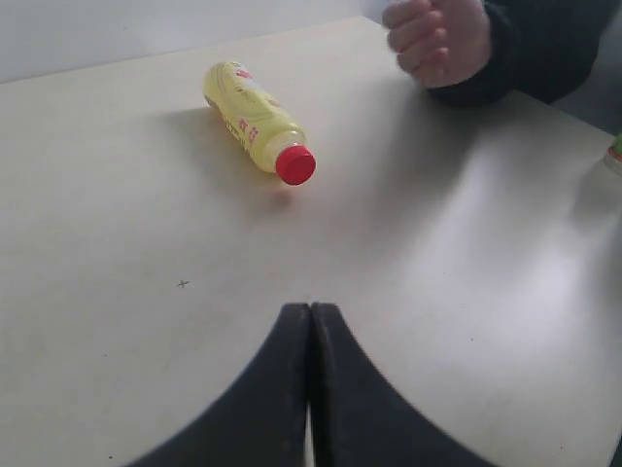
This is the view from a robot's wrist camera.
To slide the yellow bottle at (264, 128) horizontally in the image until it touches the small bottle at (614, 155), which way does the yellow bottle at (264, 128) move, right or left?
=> right
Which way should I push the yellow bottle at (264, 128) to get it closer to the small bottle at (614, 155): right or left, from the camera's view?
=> right
